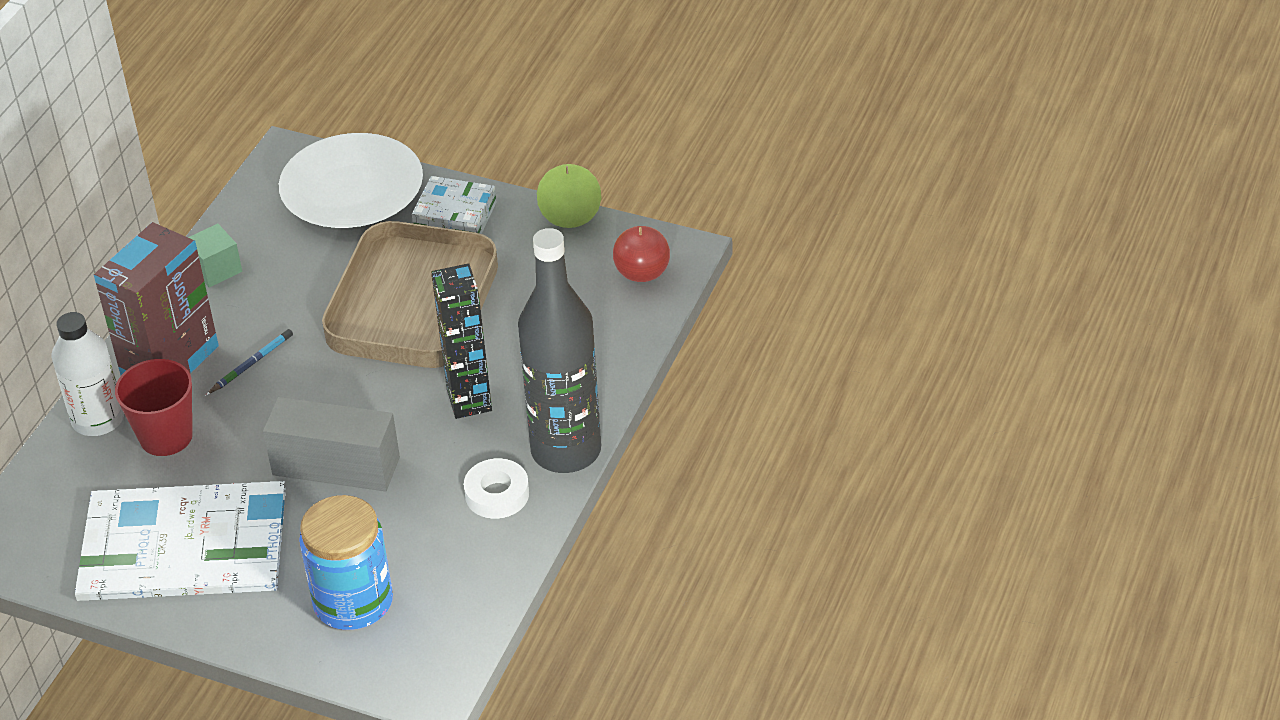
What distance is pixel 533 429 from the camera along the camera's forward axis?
2545mm

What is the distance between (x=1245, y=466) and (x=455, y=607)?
146.1 cm

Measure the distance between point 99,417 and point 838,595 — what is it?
113.7cm

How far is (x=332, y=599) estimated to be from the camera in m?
2.393

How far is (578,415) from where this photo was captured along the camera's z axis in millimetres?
2515

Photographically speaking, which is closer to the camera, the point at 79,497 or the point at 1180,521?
the point at 79,497

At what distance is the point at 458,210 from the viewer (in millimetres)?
2830

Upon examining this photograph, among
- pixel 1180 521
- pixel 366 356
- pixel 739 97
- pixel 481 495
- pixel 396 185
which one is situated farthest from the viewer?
pixel 739 97

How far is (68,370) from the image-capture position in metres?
2.563

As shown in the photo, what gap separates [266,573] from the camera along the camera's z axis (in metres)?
2.473

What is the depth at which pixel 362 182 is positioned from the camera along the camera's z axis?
9.536 feet

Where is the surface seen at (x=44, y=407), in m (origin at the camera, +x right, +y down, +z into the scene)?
(-0.752, 0.060, 3.071)

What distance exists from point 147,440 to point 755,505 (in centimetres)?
110.4

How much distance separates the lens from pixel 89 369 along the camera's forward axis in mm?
2566

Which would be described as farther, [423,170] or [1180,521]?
[1180,521]

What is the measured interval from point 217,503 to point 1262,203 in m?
1.977

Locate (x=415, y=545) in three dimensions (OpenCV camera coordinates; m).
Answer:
(-0.232, 0.191, 2.507)
